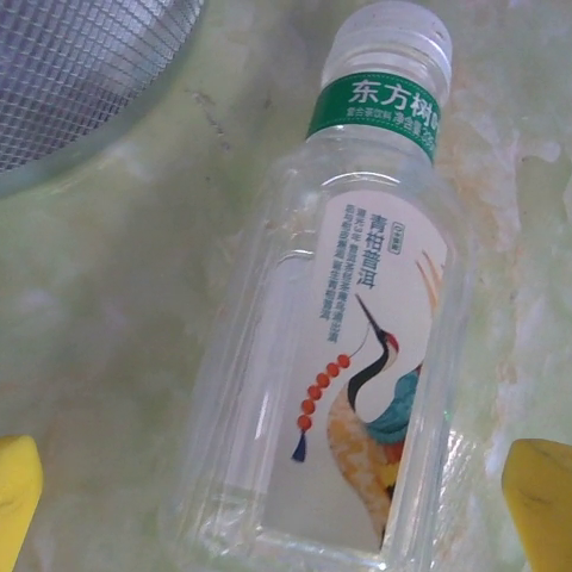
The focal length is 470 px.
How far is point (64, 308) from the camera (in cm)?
14.3
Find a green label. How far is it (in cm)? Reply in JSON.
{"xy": [389, 101], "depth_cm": 12.8}
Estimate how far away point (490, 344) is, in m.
0.177
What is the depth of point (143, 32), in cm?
12.5
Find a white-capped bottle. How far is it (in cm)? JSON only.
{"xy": [309, 471], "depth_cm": 9.2}
